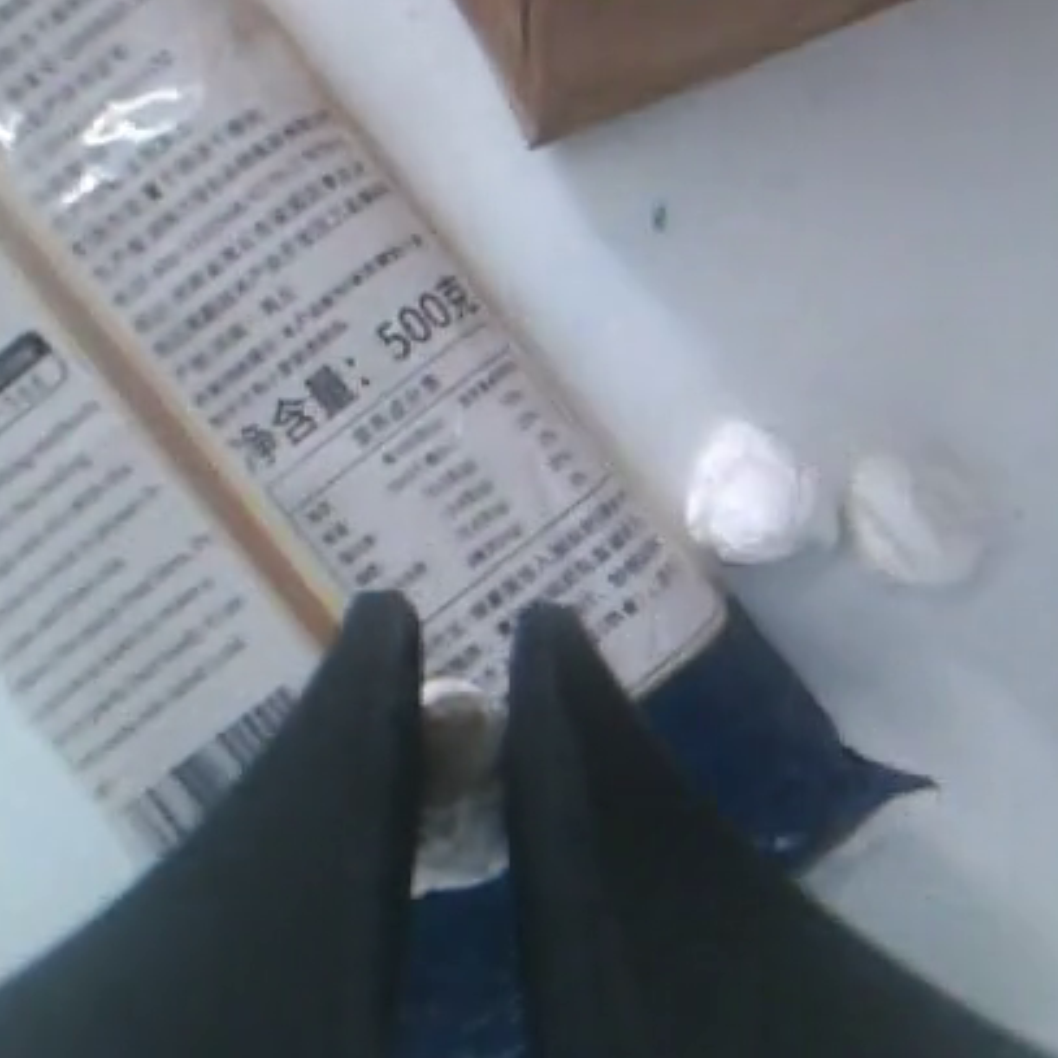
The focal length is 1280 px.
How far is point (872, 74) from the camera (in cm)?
18.3
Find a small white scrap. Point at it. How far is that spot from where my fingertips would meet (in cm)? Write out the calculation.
Where the fingertips would meet: at (457, 724), depth ≈ 12.0 cm
Small white scrap: at (760, 508), depth ≈ 17.9 cm
Forward = object depth − fingertip depth = 17.9 − 12.0 = 5.9 cm
Right of the fingertips ≈ 4.2 cm
Down from the fingertips ≈ -1.5 cm
Straight-line distance = √(forward² + right² + down²) = √(5.9² + 4.2² + (-1.5)²) = 7.4 cm
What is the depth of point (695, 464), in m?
0.18
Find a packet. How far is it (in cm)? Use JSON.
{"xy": [94, 297], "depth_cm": 17.3}
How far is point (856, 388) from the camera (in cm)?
18.2
